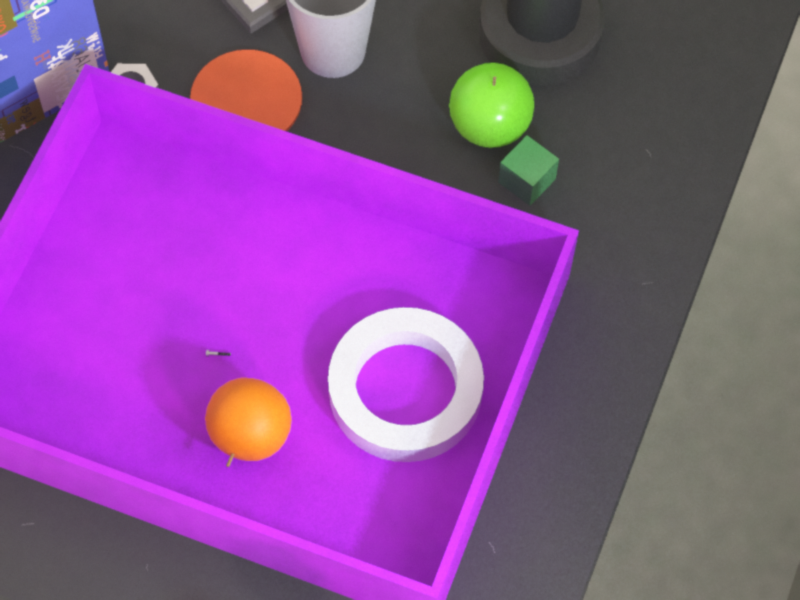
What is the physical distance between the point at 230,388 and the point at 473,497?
194 millimetres

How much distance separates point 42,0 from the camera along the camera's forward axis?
4.596ft

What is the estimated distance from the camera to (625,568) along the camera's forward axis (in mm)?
2125

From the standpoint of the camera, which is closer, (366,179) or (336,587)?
(336,587)

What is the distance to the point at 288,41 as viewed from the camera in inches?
61.45

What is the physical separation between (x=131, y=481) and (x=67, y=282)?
213 mm

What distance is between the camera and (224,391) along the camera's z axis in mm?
1363

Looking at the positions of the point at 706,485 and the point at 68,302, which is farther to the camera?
the point at 706,485

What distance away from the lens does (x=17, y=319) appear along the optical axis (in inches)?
56.94

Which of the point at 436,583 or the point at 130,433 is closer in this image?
the point at 436,583

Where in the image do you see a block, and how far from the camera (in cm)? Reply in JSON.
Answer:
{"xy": [528, 170], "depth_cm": 147.4}

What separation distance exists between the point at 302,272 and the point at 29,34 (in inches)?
10.73

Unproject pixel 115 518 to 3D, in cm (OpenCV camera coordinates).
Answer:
(-20.7, 15.9, 138.2)

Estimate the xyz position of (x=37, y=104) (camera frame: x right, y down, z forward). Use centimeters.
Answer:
(-28.7, -15.5, 150.4)

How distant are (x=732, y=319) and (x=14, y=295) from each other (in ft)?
3.477

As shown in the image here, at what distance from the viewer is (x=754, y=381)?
87.59 inches

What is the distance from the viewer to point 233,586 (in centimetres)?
136.1

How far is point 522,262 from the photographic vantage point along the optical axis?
146.7 centimetres
